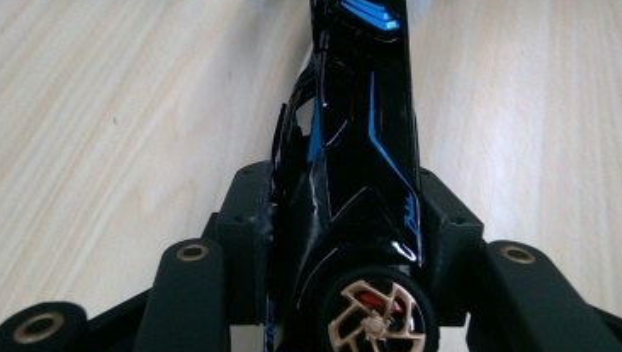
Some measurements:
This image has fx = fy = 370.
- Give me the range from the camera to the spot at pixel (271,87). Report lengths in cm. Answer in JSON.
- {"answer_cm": 16.3}
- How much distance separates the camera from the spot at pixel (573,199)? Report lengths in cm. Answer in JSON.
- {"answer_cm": 13.8}
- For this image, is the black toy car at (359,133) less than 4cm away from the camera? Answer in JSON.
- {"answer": false}
